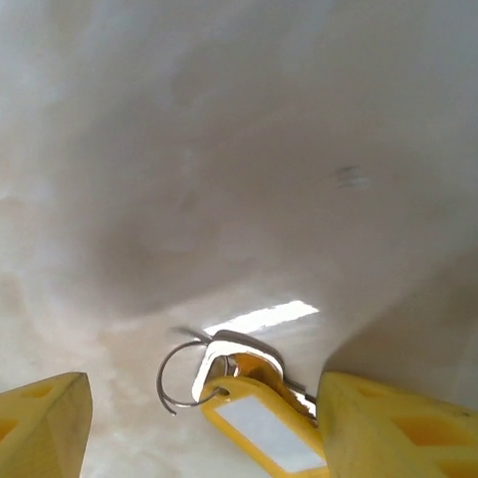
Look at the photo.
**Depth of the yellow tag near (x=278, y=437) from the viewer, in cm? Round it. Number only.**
10

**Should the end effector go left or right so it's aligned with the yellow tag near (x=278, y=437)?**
right

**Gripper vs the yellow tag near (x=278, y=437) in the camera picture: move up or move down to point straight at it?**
down

